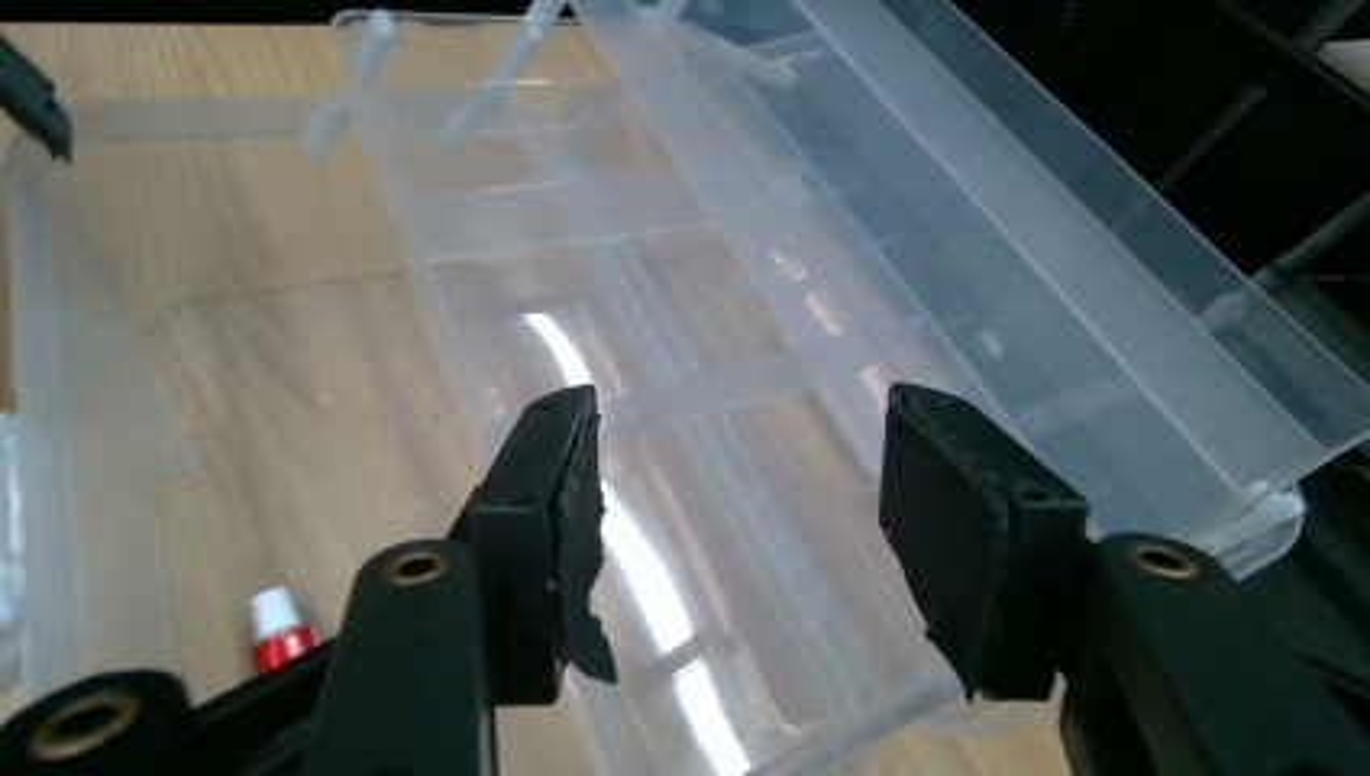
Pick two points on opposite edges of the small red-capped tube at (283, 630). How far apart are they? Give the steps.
Actual size ≈ 1.8 cm
Opposite edges: (256, 630), (311, 630)
Size in the image = 311 - 256 = 55 px
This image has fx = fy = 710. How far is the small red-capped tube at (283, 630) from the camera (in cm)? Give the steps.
Distance from the camera = focal length · actual size / size in the image = 710 · 1.8 / 55 = 23.2 cm
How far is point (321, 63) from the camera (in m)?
0.457
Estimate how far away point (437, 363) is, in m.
0.349
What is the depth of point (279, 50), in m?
0.453
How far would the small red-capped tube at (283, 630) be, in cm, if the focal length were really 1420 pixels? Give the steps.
Distance from the camera = focal length · actual size / size in the image = 1420 · 1.8 / 55 = 46.5 cm
